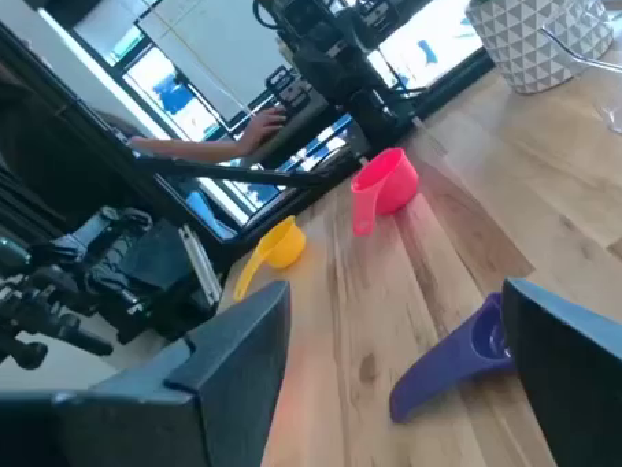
- Measure the sideways offset of the purple cup at [452, 358] from the jaws. Round it. Tell me briefly.
- Close to 5 cm right.
- My hand camera: how far up or down to the purple cup at [452, 358] from my aim? Round it. Tell me briefly.
- About 13 cm down.
- How far in front of the tool tip does the purple cup at [452, 358] sit along the gripper's pointing direction, ignoring sideways offset? Round it. Tell me briefly.
- I'd say 14 cm.
